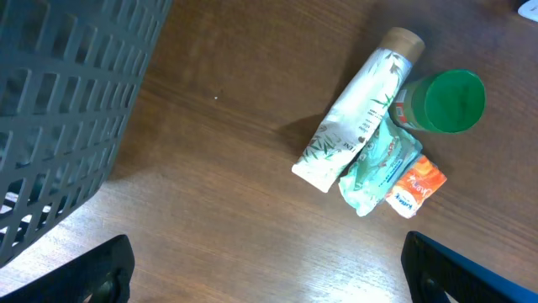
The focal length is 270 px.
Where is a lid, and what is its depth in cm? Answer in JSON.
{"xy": [402, 41], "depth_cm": 30.6}
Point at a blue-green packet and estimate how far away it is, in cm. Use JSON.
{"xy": [392, 148], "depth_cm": 33.0}
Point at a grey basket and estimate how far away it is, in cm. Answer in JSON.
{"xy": [77, 43], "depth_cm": 17.2}
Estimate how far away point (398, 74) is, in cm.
31.2
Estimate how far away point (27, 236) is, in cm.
20.6
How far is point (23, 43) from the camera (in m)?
0.132
